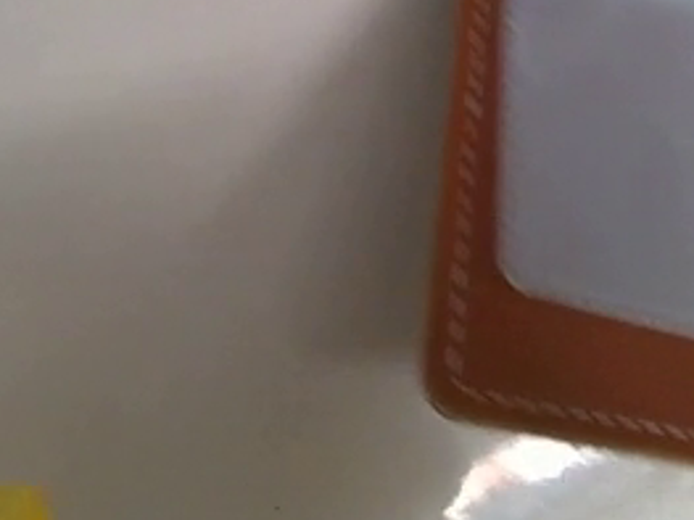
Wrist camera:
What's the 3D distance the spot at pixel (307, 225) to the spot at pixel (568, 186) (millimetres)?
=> 35
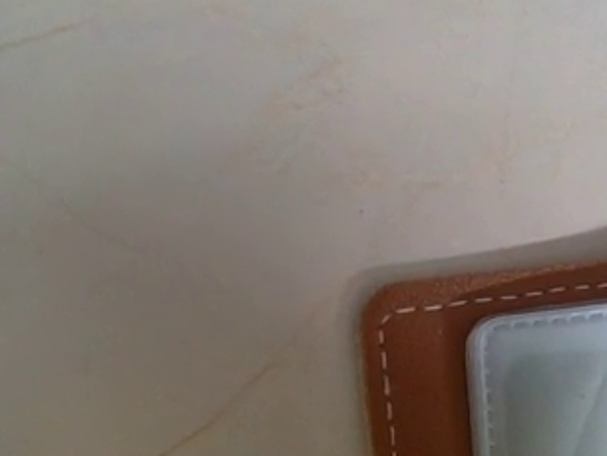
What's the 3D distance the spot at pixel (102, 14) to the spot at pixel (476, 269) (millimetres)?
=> 49
